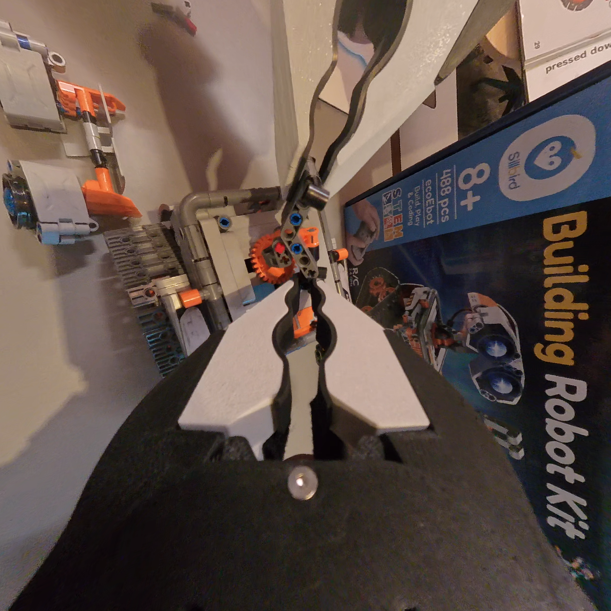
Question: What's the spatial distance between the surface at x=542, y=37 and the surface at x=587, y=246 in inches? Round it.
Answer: 6 inches or so.

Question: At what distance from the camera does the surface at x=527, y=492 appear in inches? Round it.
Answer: That's 7 inches.

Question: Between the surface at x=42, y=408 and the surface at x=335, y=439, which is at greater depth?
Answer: The surface at x=335, y=439 is farther.

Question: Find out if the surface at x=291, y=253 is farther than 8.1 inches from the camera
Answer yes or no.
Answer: no

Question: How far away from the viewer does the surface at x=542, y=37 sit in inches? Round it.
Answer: Somewhere near 7 inches.

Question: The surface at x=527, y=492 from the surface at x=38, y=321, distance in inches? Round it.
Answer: Close to 14 inches.

